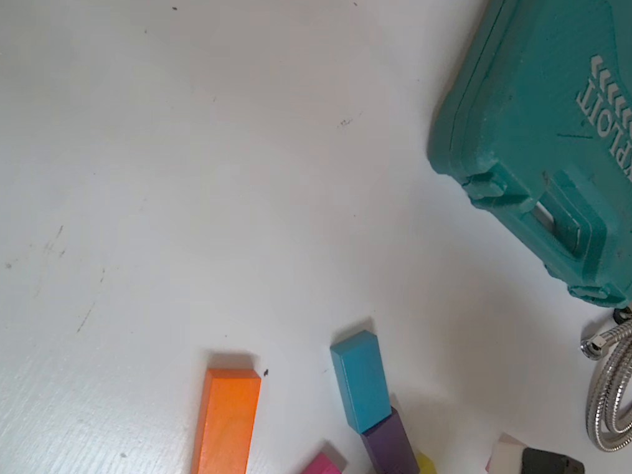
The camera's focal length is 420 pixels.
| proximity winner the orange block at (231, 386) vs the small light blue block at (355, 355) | The orange block. |
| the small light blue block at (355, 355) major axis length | 0.065 m. |
